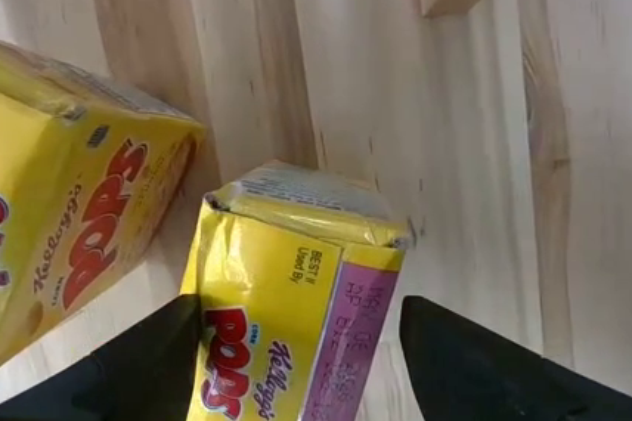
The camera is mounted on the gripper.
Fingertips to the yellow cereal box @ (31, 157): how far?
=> 2.7 in
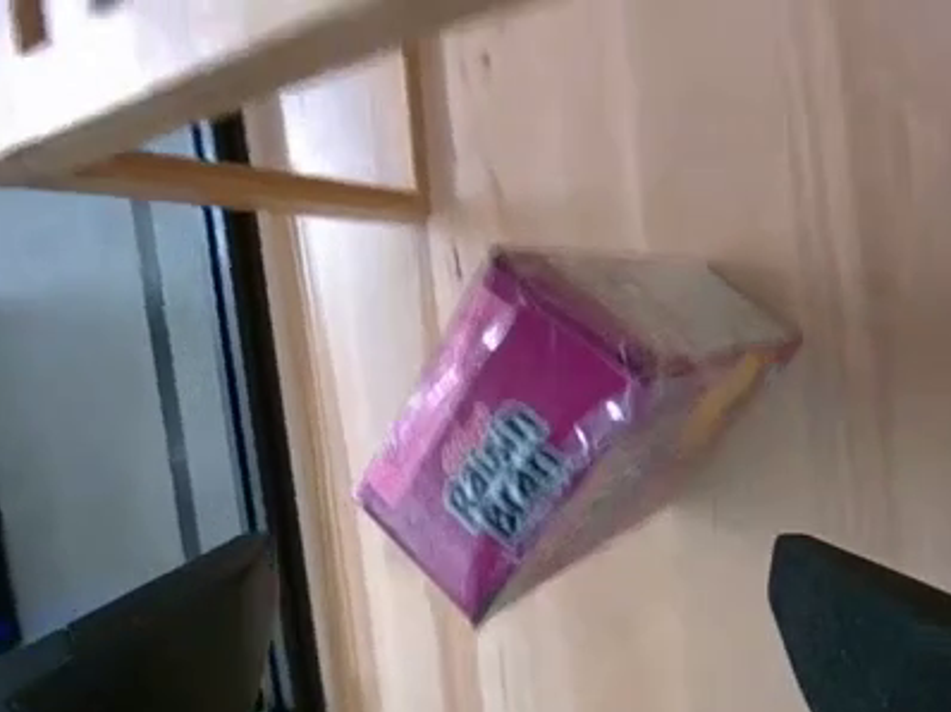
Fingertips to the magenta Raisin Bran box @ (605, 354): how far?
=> 2.1 in
